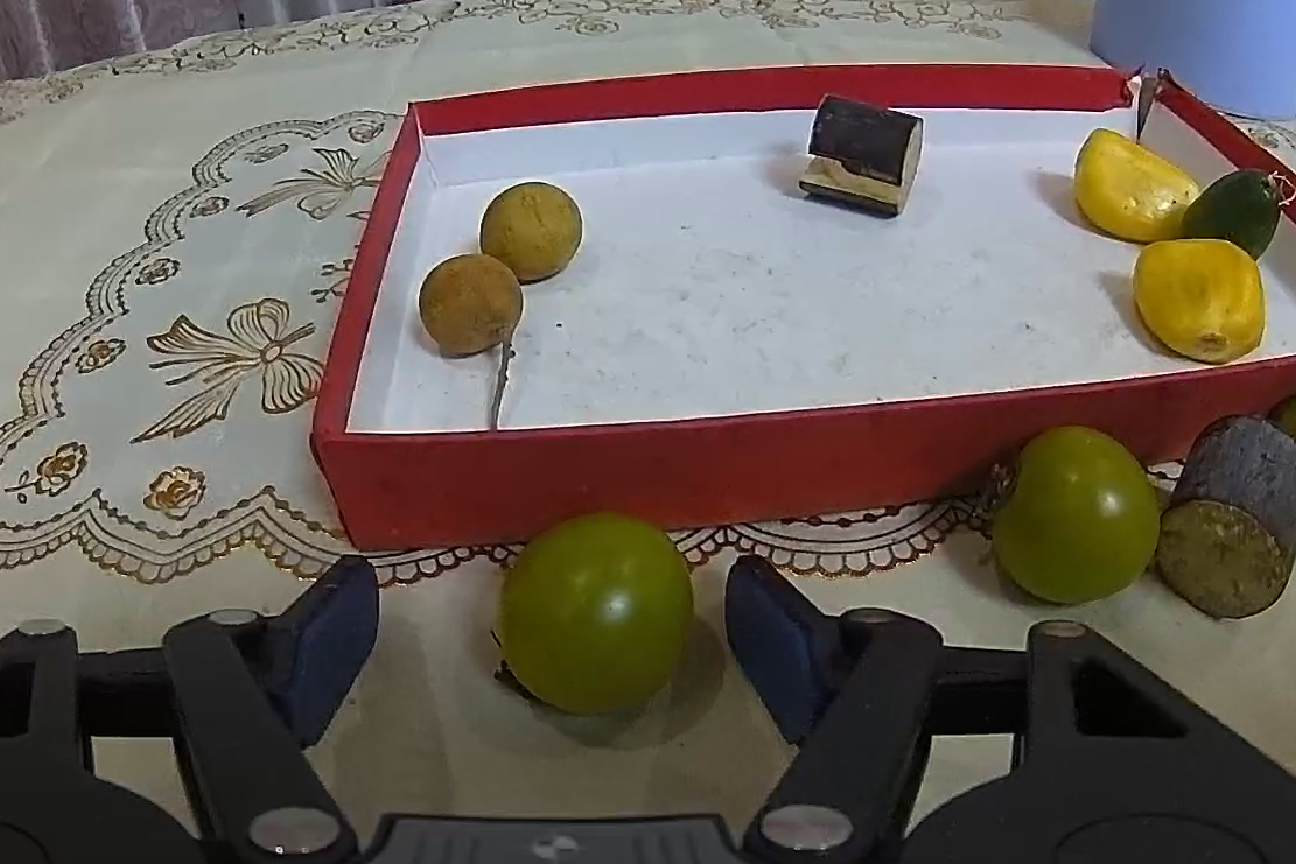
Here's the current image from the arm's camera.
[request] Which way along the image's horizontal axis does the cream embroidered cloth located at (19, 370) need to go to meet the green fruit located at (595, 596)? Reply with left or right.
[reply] Right.
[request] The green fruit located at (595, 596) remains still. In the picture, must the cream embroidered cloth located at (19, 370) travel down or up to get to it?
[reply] Down.
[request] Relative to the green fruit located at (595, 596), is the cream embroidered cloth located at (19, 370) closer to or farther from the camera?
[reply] Farther.
